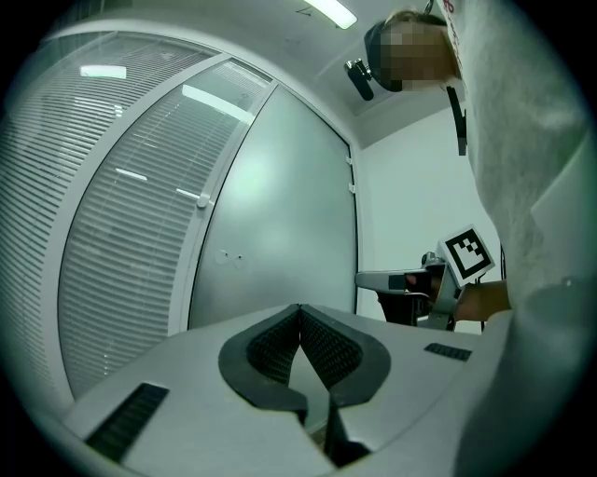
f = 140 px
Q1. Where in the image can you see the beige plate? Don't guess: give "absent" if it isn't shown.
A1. absent

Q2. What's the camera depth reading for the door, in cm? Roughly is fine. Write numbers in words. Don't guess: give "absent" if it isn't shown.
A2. fifty-eight centimetres

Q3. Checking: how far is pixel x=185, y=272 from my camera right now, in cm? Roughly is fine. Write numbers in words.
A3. thirty-two centimetres

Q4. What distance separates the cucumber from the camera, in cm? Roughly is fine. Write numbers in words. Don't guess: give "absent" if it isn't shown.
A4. absent

